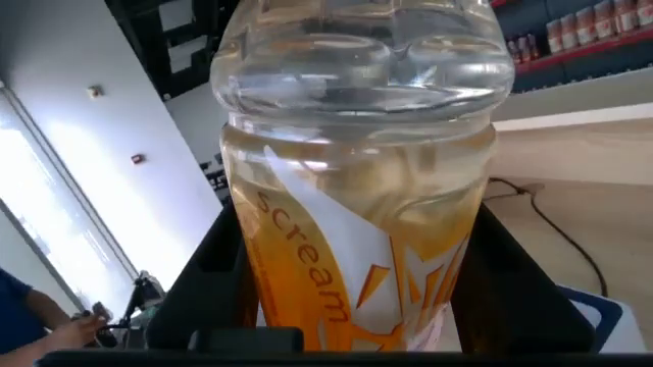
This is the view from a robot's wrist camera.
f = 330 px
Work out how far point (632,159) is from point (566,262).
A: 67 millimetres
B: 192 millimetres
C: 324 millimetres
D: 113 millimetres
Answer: B: 192 millimetres
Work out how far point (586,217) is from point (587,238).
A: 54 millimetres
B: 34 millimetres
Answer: A: 54 millimetres
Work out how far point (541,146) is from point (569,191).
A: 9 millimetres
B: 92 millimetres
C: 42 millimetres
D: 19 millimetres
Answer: B: 92 millimetres
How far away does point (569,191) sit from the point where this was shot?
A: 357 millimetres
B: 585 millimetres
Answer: B: 585 millimetres
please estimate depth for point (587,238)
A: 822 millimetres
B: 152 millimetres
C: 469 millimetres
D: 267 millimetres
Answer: C: 469 millimetres
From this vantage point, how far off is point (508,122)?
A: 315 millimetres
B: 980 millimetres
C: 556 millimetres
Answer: C: 556 millimetres
